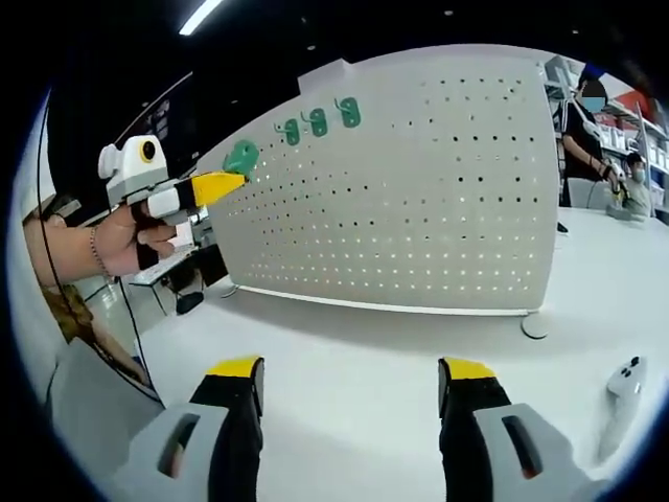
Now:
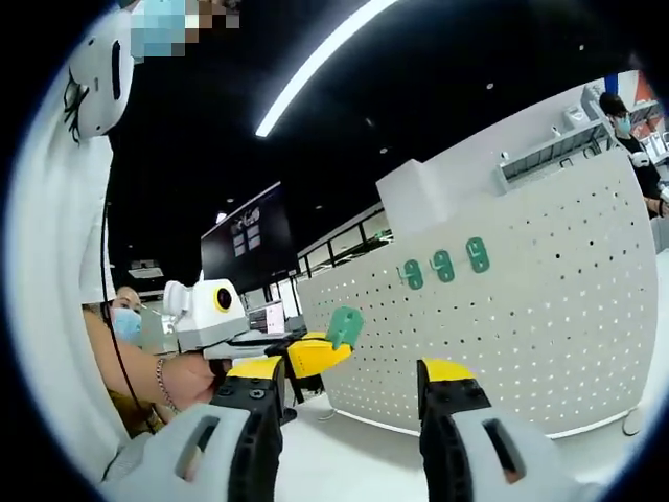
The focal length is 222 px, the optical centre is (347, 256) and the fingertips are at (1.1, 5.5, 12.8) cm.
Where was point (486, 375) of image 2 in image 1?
[376, 245]
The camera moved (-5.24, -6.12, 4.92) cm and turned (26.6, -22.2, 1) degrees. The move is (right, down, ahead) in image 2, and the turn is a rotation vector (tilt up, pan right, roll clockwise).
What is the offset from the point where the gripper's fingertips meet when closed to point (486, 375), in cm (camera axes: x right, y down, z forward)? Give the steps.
Match in image 1: (376, 245)
Lens distortion: too large to triangulate
Estimated depth ≈ 23.3 cm
Right of the camera ≈ 19.7 cm
Down from the camera ≈ 16.8 cm
From the fingertips = (right, down, depth) - fingertips = (19.7, 16.8, 23.3) - (1.1, 5.5, 12.8) = (18.6, 11.3, 10.5) cm
If I closed now, would that point be between the fingertips? no
